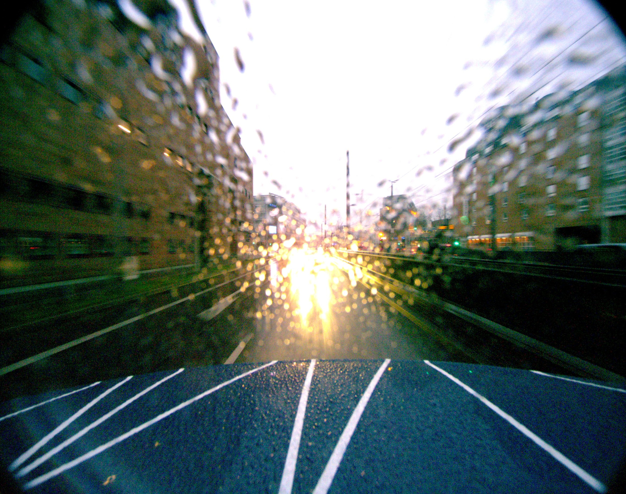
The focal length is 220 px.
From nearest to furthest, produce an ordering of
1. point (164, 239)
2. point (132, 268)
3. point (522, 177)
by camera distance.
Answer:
point (132, 268) → point (164, 239) → point (522, 177)

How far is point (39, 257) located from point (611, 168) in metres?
49.6

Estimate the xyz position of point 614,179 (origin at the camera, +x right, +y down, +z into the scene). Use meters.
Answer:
(35.15, -8.25, 25.76)

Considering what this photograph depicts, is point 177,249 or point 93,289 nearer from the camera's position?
point 93,289

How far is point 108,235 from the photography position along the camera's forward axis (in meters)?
10.7

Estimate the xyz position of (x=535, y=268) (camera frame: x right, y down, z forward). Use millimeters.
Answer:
(12180, 1027, 12114)

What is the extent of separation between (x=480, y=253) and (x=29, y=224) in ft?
92.0

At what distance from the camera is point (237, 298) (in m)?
7.71

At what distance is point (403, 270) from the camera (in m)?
6.09

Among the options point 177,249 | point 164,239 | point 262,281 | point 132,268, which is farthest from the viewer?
point 177,249

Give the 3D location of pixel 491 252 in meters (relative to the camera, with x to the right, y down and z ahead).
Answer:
(15.07, 0.25, 18.72)

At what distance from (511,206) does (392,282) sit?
4630 cm

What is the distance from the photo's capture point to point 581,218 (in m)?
28.5

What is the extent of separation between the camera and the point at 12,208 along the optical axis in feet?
24.0

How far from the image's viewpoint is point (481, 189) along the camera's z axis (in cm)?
4612

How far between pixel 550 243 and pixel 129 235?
49320 mm

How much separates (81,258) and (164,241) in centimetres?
520

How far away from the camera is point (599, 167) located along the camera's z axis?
26.7 m

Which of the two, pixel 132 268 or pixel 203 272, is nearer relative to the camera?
pixel 132 268

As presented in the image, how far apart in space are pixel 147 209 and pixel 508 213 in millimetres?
52136

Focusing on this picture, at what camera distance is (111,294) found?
26.5 ft

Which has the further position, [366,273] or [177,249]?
[177,249]

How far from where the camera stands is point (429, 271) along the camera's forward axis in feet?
20.6
